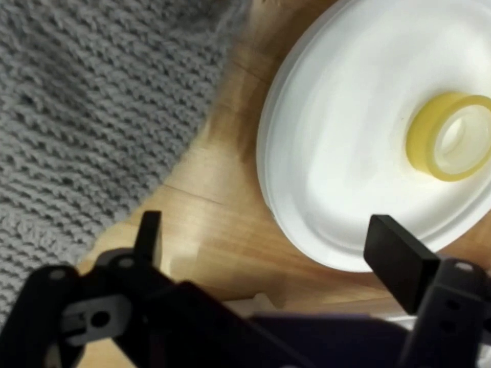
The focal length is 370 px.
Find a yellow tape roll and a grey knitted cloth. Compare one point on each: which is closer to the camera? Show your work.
Yellow tape roll: at (454, 133), depth ≈ 19.9 cm
Grey knitted cloth: at (40, 96), depth ≈ 14.5 cm
Depths: 14.5 < 19.9
Closer: grey knitted cloth
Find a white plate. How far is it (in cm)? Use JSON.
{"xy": [386, 52], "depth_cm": 17.6}
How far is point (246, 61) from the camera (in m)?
0.179
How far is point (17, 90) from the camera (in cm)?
14.2
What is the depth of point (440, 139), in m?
0.188
